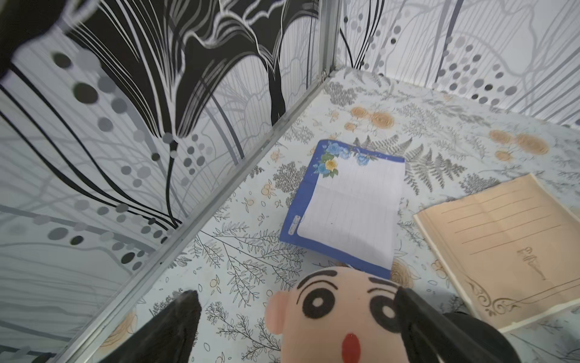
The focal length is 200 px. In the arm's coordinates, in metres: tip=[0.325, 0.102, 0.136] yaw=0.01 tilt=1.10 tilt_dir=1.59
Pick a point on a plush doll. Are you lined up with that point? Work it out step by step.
Plush doll: pixel (339, 327)
Where the gripper would land if it went straight down: (296, 312)
Offset right in the image ≈ 0.027 m
Offset up in the image ≈ -0.008 m
Image right, in the arm's axes = (cos(yaw), sin(yaw)) = (cos(0.01), sin(0.01)) = (1.000, 0.010)
Image up, in the arm's axes = (-sin(yaw), cos(yaw)) = (-0.010, 1.000)
Move = offset right * image right + offset up * image up = 0.027 * (1.000, 0.010) + (-0.008) * (-0.010, 1.000) = (0.027, -0.008) m
Target = tip + move = (0.325, 0.102) + (0.027, -0.008) = (0.352, 0.094) m
Distance to move = sqrt(0.027^2 + (-0.008)^2) = 0.028 m
Lined up (within 0.02 m)? 0.028 >= 0.02, so no
